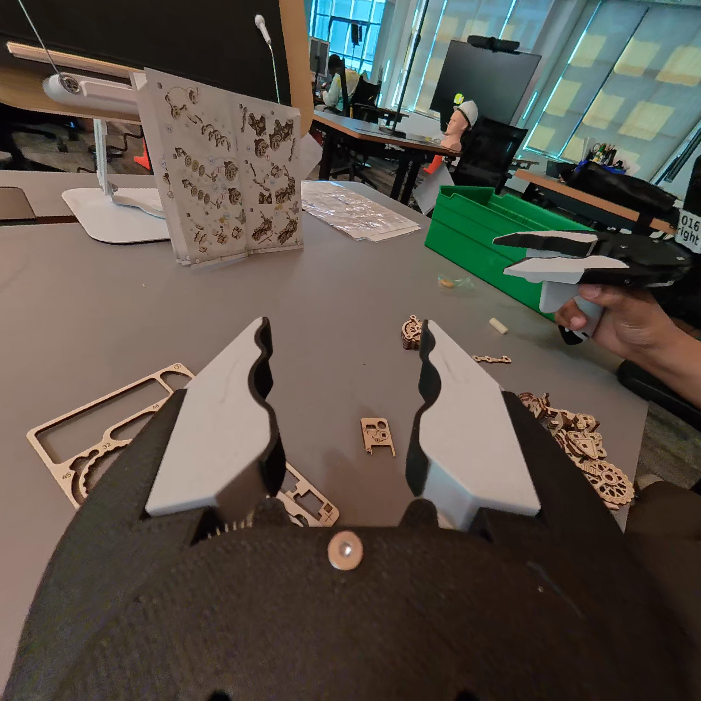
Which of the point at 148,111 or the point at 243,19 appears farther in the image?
the point at 243,19

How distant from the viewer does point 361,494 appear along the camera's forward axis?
7.56 inches

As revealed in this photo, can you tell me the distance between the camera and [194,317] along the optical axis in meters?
0.28

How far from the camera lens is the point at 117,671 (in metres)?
0.04

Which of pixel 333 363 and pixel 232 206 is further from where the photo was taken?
pixel 232 206

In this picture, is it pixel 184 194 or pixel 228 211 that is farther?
pixel 228 211

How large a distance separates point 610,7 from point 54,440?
26.097 feet

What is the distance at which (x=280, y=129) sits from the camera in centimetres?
35.3

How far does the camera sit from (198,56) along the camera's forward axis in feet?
0.96

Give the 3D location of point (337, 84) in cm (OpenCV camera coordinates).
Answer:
(-14.1, -297.0, 328.9)

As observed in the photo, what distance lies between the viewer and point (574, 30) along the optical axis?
188.75 inches

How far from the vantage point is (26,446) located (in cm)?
16.7

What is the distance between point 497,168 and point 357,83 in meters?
2.06

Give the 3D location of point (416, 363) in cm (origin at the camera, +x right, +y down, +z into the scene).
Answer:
(6.8, 1.3, 30.3)

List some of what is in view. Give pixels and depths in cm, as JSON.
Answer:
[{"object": "grey table", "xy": [114, 314], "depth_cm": 25.7}]

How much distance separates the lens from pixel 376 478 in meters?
0.20

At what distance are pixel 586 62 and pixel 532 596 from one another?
7.81 m

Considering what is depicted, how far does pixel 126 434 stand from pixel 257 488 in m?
0.17
